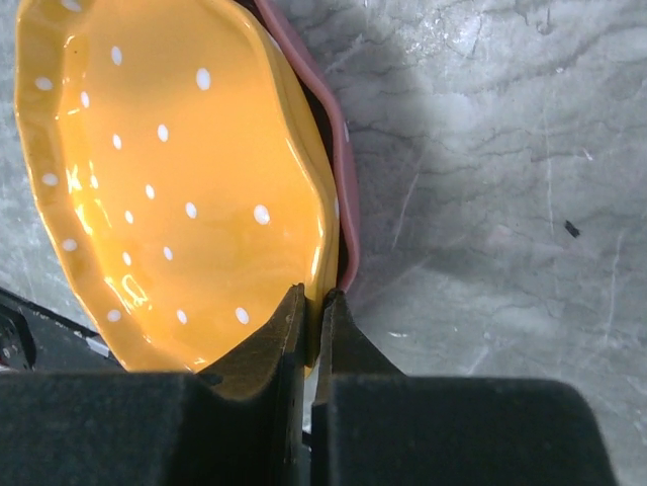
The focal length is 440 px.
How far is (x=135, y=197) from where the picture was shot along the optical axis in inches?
8.48

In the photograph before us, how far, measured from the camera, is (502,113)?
5.18 inches

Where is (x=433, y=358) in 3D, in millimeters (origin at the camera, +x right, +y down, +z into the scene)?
(45, 47, 177)

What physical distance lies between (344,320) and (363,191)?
70 millimetres

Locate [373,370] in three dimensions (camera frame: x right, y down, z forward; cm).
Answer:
(0.9, 2.3, 8.0)

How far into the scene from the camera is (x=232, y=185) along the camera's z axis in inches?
6.76

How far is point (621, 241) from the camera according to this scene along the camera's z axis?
0.414 ft

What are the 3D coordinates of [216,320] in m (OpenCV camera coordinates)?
(-0.049, 0.036, 0.203)

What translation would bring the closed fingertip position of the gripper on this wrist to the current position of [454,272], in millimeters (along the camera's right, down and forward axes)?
(50, -7, 9)

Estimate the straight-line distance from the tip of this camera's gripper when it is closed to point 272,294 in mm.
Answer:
29

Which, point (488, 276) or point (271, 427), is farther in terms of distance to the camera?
point (488, 276)

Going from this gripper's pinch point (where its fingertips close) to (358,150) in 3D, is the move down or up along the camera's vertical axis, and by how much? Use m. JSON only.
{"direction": "up", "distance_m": 0.052}

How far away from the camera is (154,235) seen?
0.712 ft

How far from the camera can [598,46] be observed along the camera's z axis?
4.45 inches

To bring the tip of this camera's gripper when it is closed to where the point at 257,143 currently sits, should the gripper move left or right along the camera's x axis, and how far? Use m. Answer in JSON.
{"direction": "left", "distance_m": 0.021}

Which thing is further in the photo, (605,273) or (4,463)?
(605,273)

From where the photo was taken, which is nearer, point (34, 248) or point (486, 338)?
point (486, 338)

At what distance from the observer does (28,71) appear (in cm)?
20.3

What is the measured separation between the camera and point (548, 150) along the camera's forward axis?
128 millimetres

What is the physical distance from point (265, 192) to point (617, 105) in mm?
111

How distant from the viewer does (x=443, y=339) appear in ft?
0.562

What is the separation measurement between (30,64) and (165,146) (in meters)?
0.077

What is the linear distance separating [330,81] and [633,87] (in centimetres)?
9.4

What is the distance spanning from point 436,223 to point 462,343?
0.049 metres

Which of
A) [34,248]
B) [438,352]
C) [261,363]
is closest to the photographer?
[261,363]

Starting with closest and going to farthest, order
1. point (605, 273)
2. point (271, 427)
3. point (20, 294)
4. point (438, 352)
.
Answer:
point (271, 427) → point (605, 273) → point (438, 352) → point (20, 294)

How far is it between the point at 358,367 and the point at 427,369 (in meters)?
0.110
